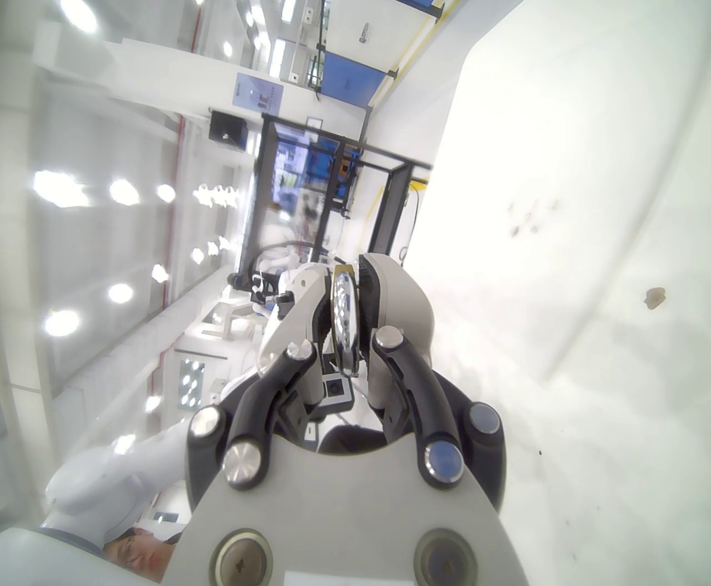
### what is distance of pixel (230, 43) to the camera
In m, please. Format: JSON
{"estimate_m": 3.70}

### I'd like the distance from the camera to pixel (153, 6). In m, please. Format: JSON
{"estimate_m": 2.40}

### Give the range difference of pixel (412, 55) relative to pixel (266, 515). In m, please. Format: JSON
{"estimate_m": 2.99}

### How far into the scene is pixel (208, 93), counting from the camera? In m, please. Format: JSON
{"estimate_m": 2.85}

### Depth to pixel (522, 243), please. In m, please. Format: JSON
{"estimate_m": 0.27}

### Less than 0.4 m between the lens and pixel (483, 299)? Format: JSON
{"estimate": true}

